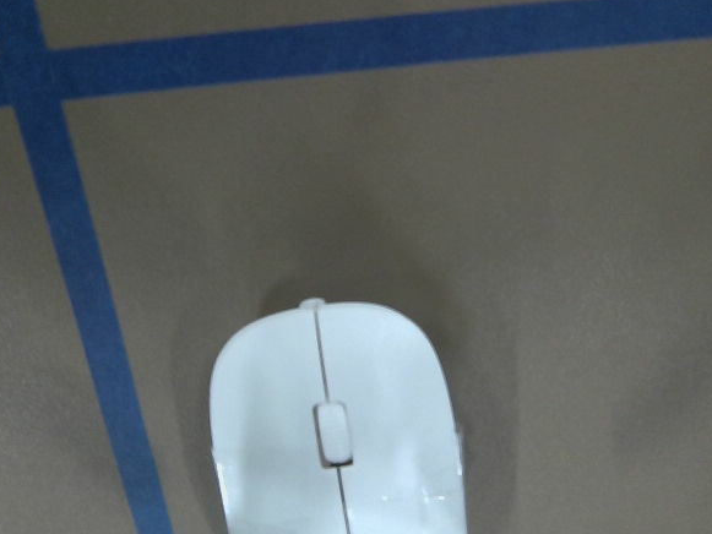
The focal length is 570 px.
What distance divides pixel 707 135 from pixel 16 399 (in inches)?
7.15

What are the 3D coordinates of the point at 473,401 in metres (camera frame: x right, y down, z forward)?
(0.032, 0.037, 0.155)

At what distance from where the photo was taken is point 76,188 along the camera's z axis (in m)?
0.126

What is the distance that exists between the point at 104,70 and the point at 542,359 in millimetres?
126

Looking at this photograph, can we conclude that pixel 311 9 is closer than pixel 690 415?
Yes

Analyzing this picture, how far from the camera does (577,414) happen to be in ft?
0.525

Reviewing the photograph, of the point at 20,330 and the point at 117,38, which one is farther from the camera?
the point at 20,330

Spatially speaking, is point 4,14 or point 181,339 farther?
point 181,339

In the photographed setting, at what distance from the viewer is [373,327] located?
12.5 centimetres

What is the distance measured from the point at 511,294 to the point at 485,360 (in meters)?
0.020

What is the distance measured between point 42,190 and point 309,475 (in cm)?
8.8

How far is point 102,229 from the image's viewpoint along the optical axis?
5.11 inches

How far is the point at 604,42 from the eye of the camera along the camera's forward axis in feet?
0.411

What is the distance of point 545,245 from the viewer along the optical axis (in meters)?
0.141

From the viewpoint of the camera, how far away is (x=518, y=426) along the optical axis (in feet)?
0.525

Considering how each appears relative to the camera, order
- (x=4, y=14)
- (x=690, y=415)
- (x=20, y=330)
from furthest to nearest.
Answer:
(x=690, y=415), (x=20, y=330), (x=4, y=14)

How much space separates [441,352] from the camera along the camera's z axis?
0.148 meters

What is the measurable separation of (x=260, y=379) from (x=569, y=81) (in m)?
0.096

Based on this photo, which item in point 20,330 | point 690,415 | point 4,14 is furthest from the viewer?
point 690,415

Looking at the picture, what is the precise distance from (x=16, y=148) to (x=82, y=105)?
0.018 m

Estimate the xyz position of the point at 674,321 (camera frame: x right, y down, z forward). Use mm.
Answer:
(84, 14, 152)

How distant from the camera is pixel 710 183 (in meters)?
0.140

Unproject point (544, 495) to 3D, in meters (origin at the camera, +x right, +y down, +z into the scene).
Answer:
(0.056, 0.068, 0.170)
